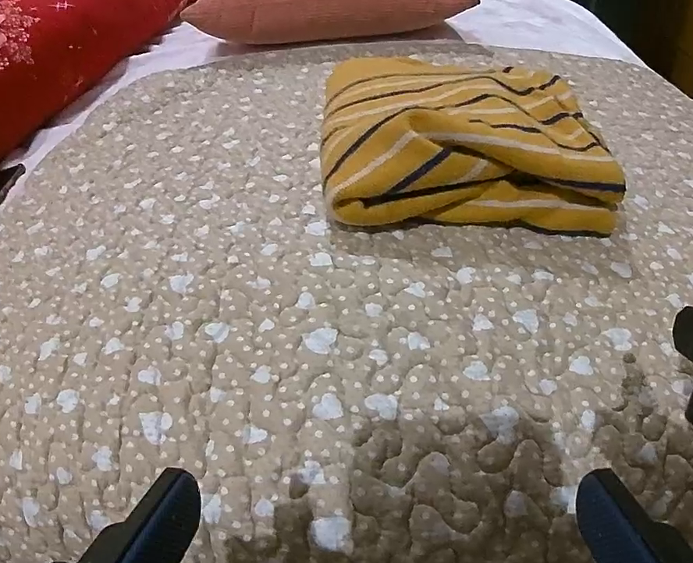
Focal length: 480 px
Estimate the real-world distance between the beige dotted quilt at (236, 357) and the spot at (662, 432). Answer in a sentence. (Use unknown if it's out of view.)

The distance separating the beige dotted quilt at (236, 357) and the spot at (662, 432) is roughly 222 millimetres.

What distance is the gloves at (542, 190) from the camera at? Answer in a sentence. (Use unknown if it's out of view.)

unknown

